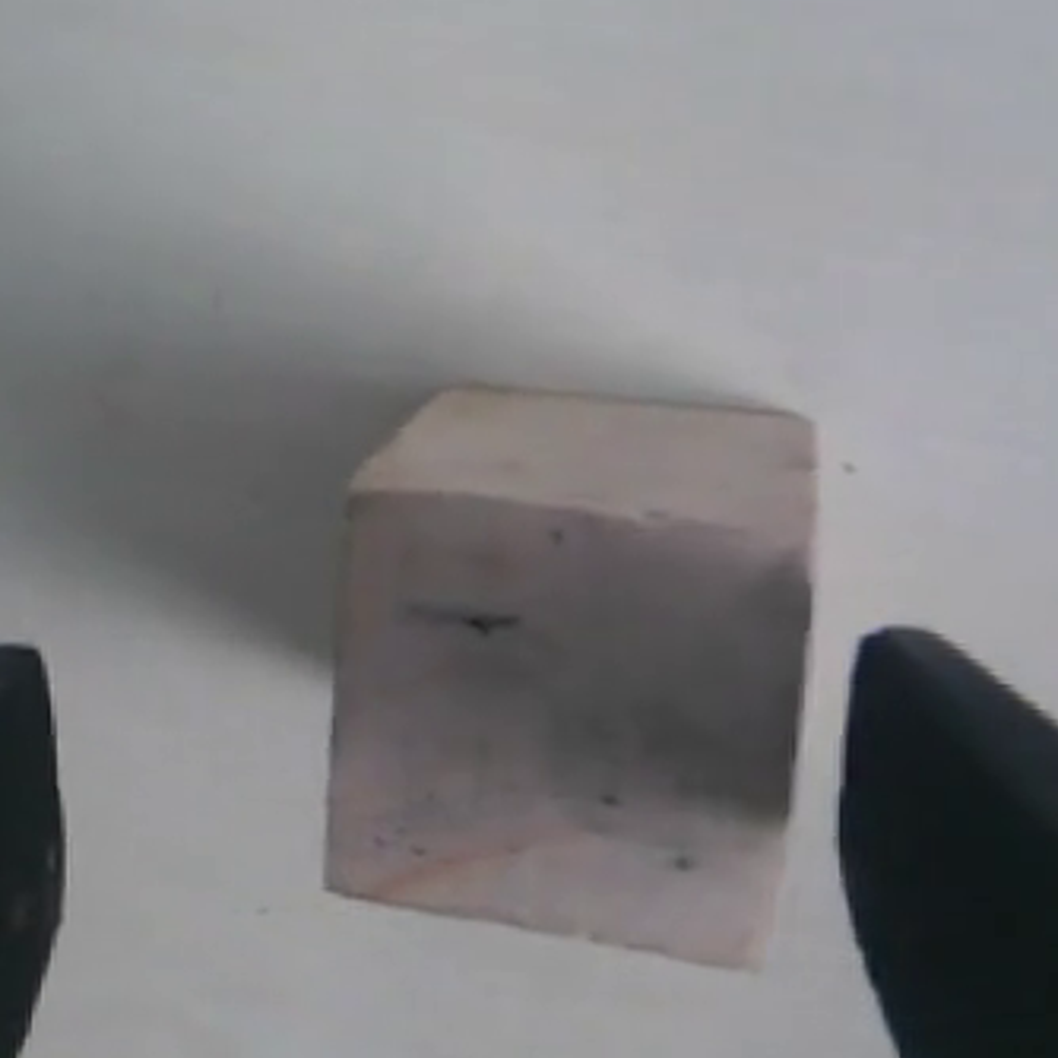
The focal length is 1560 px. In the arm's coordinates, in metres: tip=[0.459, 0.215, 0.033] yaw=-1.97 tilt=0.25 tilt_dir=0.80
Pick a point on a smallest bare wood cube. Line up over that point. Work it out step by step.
Smallest bare wood cube: pixel (574, 616)
Spot straight below the gripper: (475, 702)
Offset right in the picture ~ 0.007 m
Offset up in the picture ~ 0.008 m
Picture right, in the arm's axes = (cos(yaw), sin(yaw)) = (cos(-1.97), sin(-1.97)) = (-0.389, -0.921)
Picture up, in the arm's axes = (-sin(yaw), cos(yaw)) = (0.921, -0.389)
Move = offset right * picture right + offset up * picture up = 0.007 * (-0.389, -0.921) + 0.008 * (0.921, -0.389) = (0.005, -0.010) m
Target = tip + move = (0.459, 0.215) + (0.005, -0.010) = (0.464, 0.205) m
Length of the move = sqrt(0.005**2 + (-0.010)**2) = 0.011 m
Lined up to begin with (within 0.02 m)? 0.011 < 0.02, so yes
